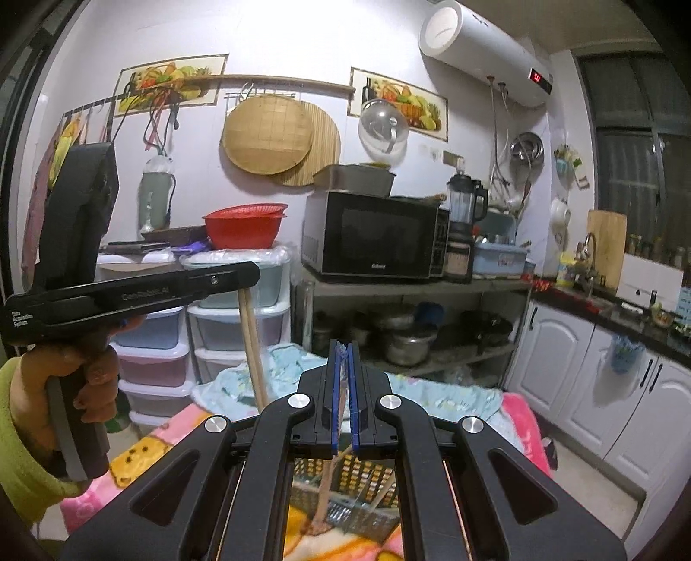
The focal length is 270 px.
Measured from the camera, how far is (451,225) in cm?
98.2

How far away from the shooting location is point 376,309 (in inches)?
45.62

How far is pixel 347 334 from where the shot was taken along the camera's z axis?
3.742 ft

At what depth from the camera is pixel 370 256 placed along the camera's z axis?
838mm

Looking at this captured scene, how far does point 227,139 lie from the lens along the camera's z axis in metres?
0.888

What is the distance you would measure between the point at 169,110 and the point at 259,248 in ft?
2.661

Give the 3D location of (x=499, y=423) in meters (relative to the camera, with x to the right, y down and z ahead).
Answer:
(0.373, 0.334, 0.488)

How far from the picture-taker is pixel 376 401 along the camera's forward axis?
0.079 m

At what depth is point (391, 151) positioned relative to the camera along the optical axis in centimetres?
115.3

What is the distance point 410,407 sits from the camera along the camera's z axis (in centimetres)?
7.5

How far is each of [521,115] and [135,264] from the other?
227.4cm

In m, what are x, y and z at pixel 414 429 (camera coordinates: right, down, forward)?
(0.020, 0.041, 0.065)

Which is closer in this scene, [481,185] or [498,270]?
[481,185]

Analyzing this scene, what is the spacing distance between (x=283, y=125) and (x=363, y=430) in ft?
3.752

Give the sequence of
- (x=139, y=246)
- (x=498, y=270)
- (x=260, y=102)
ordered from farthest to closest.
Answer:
(x=498, y=270)
(x=260, y=102)
(x=139, y=246)

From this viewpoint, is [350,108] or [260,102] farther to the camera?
[350,108]

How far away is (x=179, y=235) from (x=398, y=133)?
983 millimetres

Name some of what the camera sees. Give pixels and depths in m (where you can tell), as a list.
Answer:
- thin pale-brown utensil (325, 492)
- dark slotted basket (367, 479): 0.305 m
- pink cartoon cloth (143, 453)
